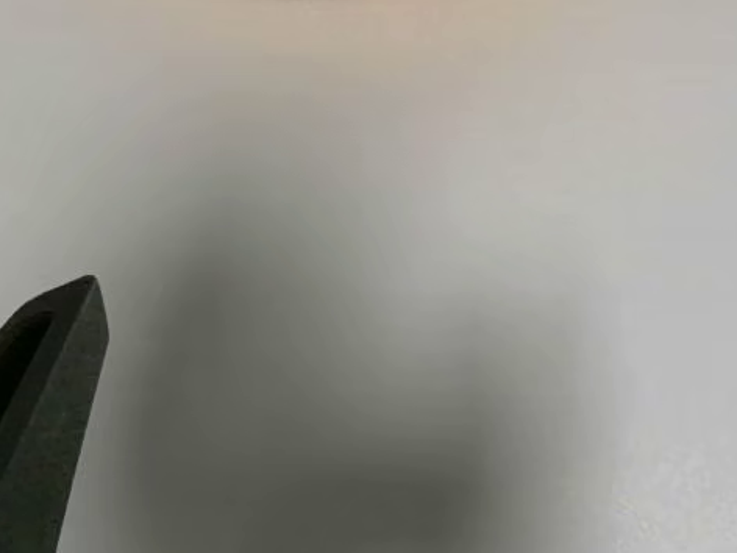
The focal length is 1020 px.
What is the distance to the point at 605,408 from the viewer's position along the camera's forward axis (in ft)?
0.859

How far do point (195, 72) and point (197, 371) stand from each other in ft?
0.288

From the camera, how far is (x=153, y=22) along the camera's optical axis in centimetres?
30.4

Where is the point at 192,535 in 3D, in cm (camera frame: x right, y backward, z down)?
(-4.6, -26.1, 6.8)

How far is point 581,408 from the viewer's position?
10.32 inches

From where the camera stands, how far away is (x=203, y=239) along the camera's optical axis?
28.4cm

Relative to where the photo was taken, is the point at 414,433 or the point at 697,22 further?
the point at 697,22

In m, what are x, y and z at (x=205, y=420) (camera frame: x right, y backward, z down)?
(-0.044, -0.270, 0.039)

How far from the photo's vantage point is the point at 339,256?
28.0 centimetres

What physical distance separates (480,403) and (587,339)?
1.31 inches

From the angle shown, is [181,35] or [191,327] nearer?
[191,327]

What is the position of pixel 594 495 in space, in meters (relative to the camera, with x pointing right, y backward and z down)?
(0.058, -0.255, 0.056)

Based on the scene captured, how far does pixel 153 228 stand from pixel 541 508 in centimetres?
13.1

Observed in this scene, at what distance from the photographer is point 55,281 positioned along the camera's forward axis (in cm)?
28.4

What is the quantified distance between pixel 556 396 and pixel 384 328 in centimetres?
4.9

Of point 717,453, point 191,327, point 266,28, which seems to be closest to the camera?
point 717,453

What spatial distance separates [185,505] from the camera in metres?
0.263

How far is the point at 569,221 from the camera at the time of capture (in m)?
0.277

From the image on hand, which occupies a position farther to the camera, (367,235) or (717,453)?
(367,235)

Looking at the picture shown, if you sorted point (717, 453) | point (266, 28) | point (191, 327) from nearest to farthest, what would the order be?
point (717, 453), point (191, 327), point (266, 28)

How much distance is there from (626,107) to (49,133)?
0.540ft

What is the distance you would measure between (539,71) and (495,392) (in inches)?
3.66

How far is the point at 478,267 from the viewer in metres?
0.276
